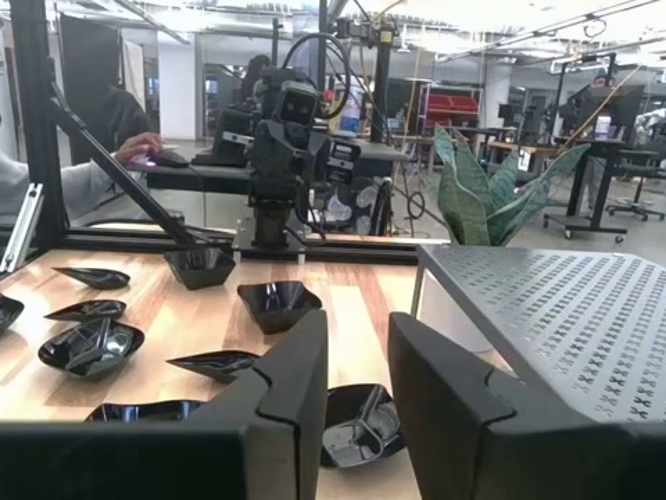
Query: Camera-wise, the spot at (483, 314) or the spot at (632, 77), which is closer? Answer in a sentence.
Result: The spot at (483, 314) is closest.
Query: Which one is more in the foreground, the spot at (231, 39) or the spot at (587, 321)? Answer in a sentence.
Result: The spot at (587, 321) is closer to the camera.
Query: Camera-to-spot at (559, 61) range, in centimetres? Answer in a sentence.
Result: It's roughly 452.4 cm from the lens.
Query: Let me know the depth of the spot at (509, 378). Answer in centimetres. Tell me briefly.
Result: Estimated at 7.2 cm.
